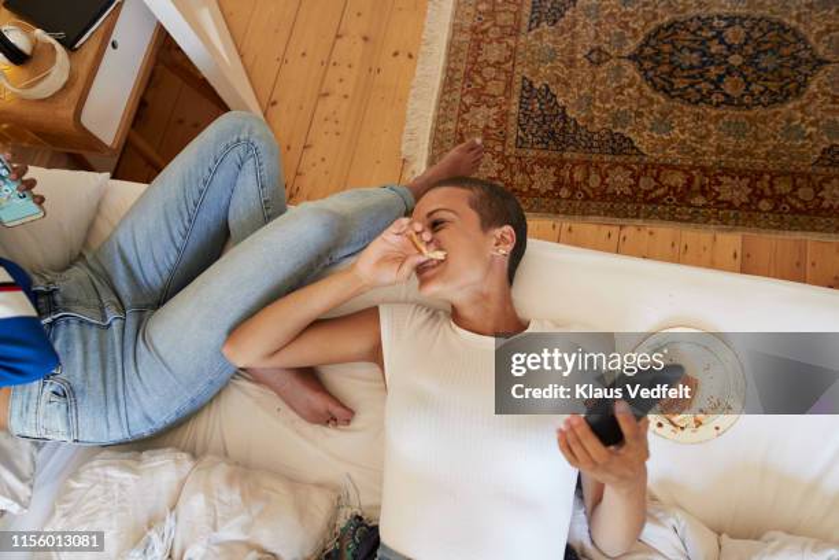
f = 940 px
The segment joining pixel column 480, row 273 and the white plate at column 710, row 385 has a length of forty-five centimetres.
The depth of the blue jeans at column 183, row 286 exceeds that of the black smartphone at column 636, row 404 by thirty-eight centimetres.
The z-distance from the camera to the white plate is one hundred sixty-four centimetres.
Along the camera's viewing axis, pixel column 480, row 273 is one hundred fifty-six centimetres out.
Straight-line distance, pixel column 170, row 379 to the blue jeans at column 183, row 286: twenty-two centimetres.
Pixel column 727, row 449 lies at roughly one hundred sixty-one centimetres from the camera.
Pixel column 170, row 379 sits one hundred sixty-five centimetres from the camera.
